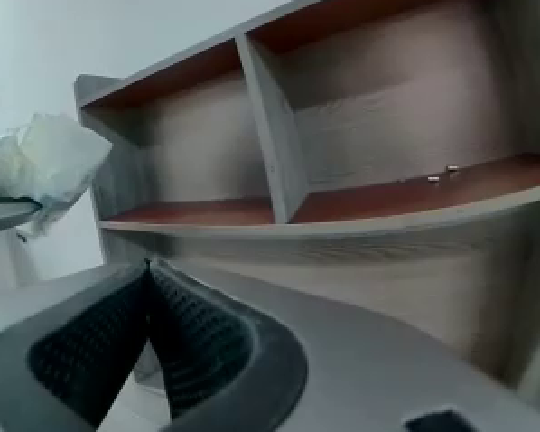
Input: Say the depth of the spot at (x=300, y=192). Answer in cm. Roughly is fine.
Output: Seen from the camera, the spot at (x=300, y=192) lies at a depth of 37 cm.
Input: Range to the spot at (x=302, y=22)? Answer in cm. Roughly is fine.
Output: From the lens, the spot at (x=302, y=22) is about 26 cm away.
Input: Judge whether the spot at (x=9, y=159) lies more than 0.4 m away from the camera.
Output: Nope
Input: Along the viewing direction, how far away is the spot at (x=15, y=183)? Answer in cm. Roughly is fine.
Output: From the lens, the spot at (x=15, y=183) is about 17 cm away.
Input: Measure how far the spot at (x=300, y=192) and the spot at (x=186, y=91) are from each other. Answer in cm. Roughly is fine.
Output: A string stretched from the spot at (x=300, y=192) to the spot at (x=186, y=91) would measure 25 cm.
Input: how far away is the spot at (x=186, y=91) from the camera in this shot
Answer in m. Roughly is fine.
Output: The spot at (x=186, y=91) has a depth from the camera of 0.42 m.
